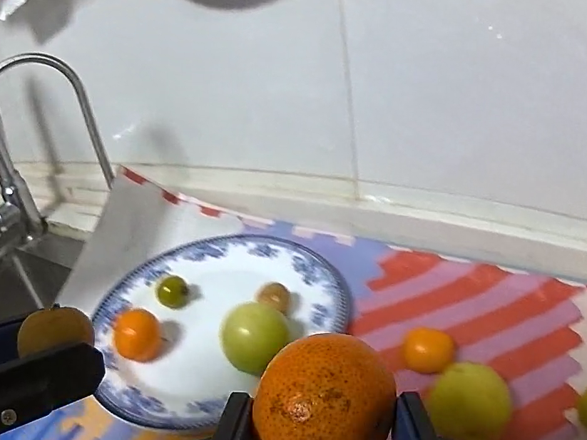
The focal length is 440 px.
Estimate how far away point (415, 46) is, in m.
0.285
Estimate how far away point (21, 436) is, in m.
0.266
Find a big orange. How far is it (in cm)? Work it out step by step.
Pixel: (327, 391)
Edge pixels: (261, 380), (386, 436)
Apparent size = sqrt((386 - 261)**2 + (436 - 380)**2) = 137 px
True size ~ 3.5 cm
Distance = focal length * true size / apparent size = 440 * 3.5 / 137 = 11.2 cm
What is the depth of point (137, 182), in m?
0.406
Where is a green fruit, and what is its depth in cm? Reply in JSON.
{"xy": [469, 401], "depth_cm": 22.0}
